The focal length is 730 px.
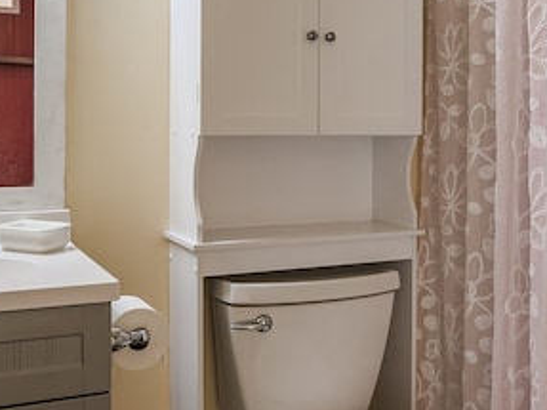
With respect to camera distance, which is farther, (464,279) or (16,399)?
(464,279)

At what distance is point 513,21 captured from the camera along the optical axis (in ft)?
5.78

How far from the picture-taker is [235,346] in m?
1.83

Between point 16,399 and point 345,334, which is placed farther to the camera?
point 345,334

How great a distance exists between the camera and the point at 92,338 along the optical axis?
53.2 inches

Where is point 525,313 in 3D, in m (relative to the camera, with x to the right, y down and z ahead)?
(0.61, 0.26, 1.81)

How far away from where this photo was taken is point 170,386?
1982mm

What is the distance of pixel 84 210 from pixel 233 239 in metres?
0.38

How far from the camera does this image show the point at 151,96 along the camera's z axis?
1.89 meters

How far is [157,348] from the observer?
1537 millimetres

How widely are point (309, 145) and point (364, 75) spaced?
276mm

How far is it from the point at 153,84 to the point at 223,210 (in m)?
0.39

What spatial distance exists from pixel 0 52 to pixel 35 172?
0.30m

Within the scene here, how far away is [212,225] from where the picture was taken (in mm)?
1983

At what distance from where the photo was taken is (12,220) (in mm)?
1746

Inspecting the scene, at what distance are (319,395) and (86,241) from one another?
71 centimetres

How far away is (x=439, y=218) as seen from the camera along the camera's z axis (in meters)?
2.11

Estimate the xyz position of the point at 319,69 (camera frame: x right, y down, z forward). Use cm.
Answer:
(12, -35, 188)

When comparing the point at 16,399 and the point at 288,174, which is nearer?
the point at 16,399

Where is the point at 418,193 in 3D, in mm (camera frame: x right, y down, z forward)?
(435, -36, 2200)

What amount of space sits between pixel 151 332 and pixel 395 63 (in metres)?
0.97
